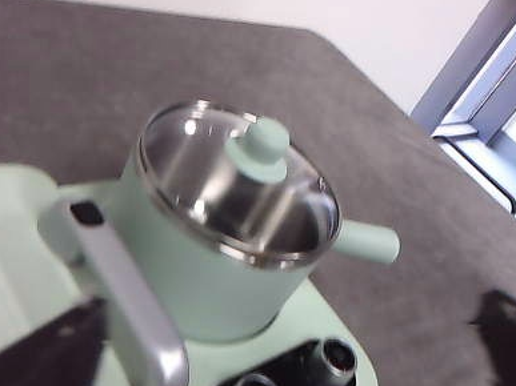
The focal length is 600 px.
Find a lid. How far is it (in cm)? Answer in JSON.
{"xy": [224, 167], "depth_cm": 40.9}
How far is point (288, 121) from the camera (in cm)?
84.3
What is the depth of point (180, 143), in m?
0.419
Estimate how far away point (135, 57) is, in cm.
76.6
